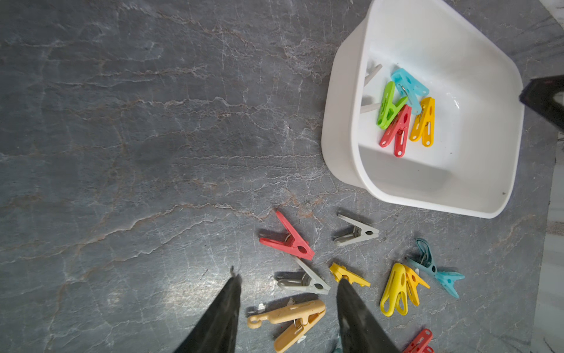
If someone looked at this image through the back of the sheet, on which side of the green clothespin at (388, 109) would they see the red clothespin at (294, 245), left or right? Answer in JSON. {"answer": "right"}
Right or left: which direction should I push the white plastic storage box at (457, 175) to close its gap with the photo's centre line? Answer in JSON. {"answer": "left"}
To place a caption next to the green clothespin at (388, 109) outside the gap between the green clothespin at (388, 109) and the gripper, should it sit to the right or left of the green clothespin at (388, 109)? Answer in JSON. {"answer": "right"}
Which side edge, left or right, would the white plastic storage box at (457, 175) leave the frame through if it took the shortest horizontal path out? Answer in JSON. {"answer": "right"}
